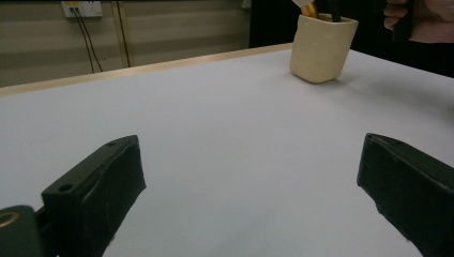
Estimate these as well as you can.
width of the cream square cup seen at 323,36 in scene (mm): 96
